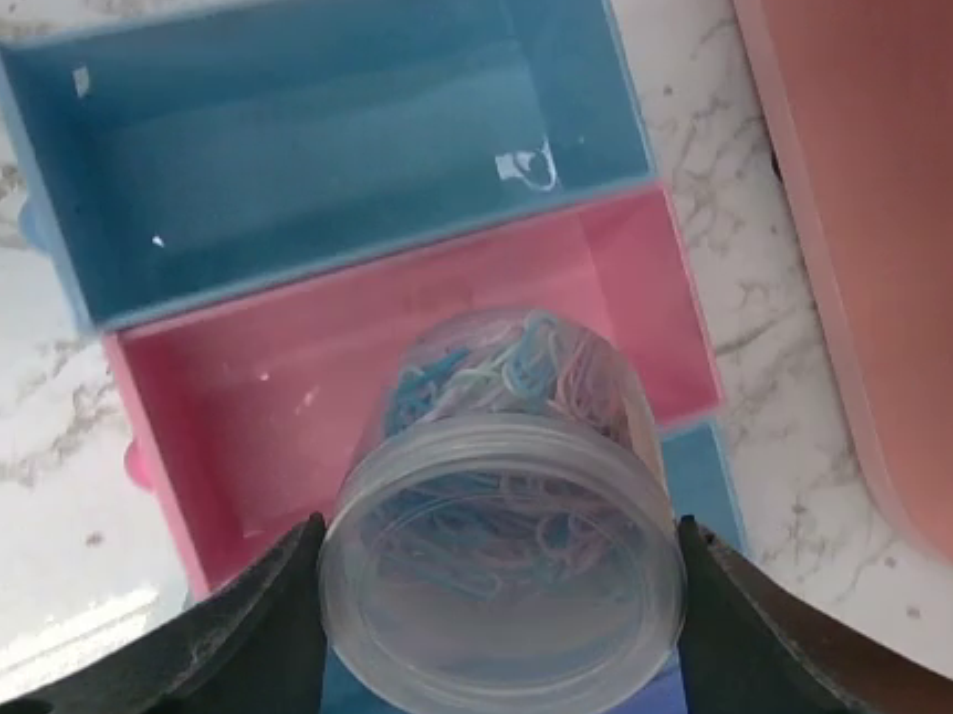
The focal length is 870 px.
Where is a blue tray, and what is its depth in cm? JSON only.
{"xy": [215, 153], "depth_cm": 28.9}
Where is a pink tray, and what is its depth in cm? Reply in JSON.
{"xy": [248, 392], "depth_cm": 29.7}
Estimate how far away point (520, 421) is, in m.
0.14
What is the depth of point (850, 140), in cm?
33.2
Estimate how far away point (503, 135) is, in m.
0.32
